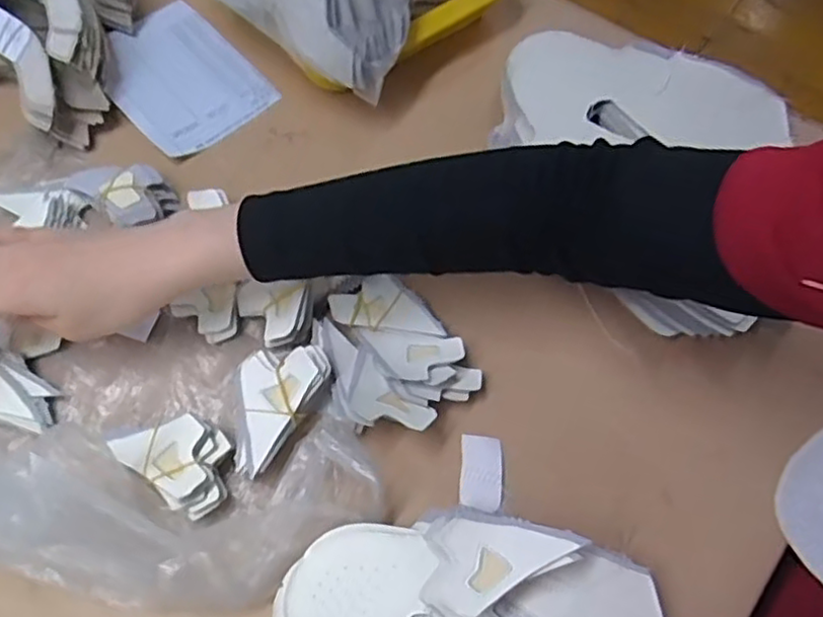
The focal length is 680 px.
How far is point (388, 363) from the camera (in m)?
0.43
